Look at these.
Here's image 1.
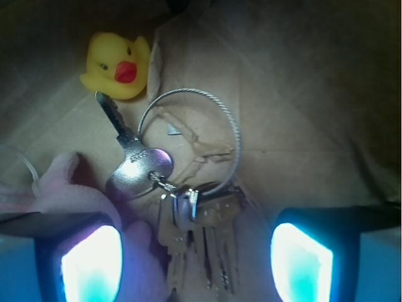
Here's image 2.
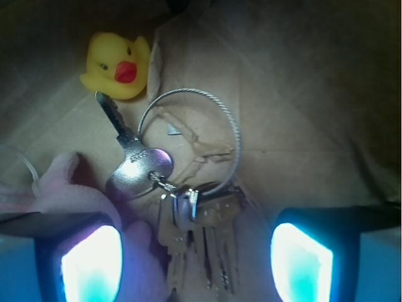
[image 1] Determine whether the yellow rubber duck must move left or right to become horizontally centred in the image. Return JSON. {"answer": "right"}
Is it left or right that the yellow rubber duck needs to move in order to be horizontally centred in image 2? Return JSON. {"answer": "right"}
